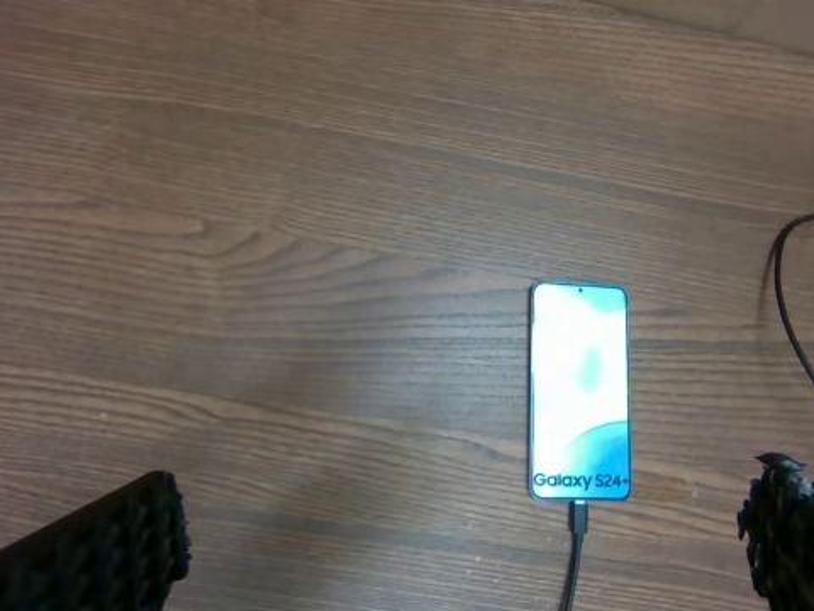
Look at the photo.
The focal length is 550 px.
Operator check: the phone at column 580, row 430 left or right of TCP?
right
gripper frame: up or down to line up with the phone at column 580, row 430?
It's down in the gripper's frame.
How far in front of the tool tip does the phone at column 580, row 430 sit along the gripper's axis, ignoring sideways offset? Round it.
Something like 25 cm.
